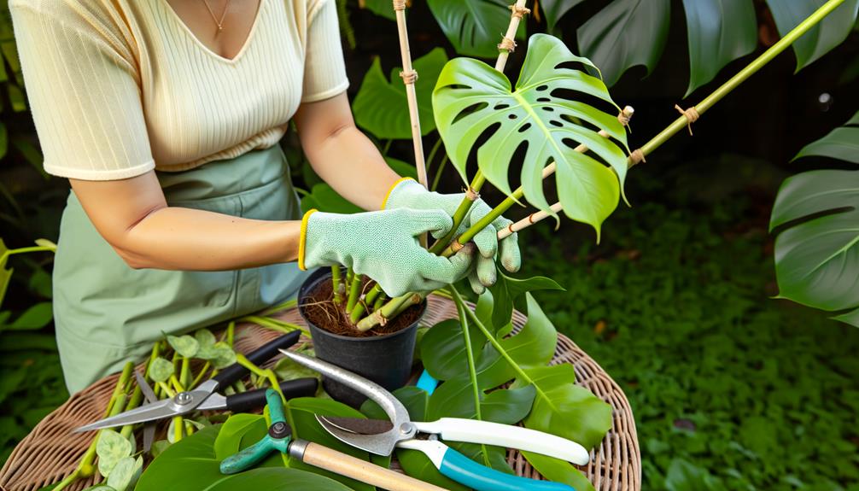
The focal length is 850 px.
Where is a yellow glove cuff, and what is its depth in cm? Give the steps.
Location: (303, 238)
Endpoints: (299, 269), (308, 209)
Size in the image = sqrt((308 - 299)**2 + (269 - 209)**2) = 61 px
Actual size ~ 5.9 cm
Depth = focal length * actual size / size in the image = 850 * 5.9 / 61 = 82.2 cm
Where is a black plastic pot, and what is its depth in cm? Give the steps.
Location: (360, 350)
Endpoints: (298, 304), (405, 382)
Size in the image = sqrt((405 - 298)**2 + (382 - 304)**2) = 132 px
Actual size ~ 13.8 cm
Depth = focal length * actual size / size in the image = 850 * 13.8 / 132 = 88.9 cm
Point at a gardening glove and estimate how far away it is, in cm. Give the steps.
Location: (382, 248)
Endpoints: (301, 234), (470, 262)
Size in the image = sqrt((470 - 301)**2 + (262 - 234)**2) = 171 px
Actual size ~ 16.5 cm
Depth = focal length * actual size / size in the image = 850 * 16.5 / 171 = 82.0 cm
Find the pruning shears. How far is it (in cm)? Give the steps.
Location: (211, 394)
Endpoints: (74, 432), (314, 378)
Size in the image = sqrt((314 - 74)**2 + (432 - 378)**2) = 246 px
Actual size ~ 25.7 cm
Depth = focal length * actual size / size in the image = 850 * 25.7 / 246 = 88.8 cm
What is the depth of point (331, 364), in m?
0.893
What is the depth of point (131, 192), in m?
0.846
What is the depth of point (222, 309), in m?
1.020
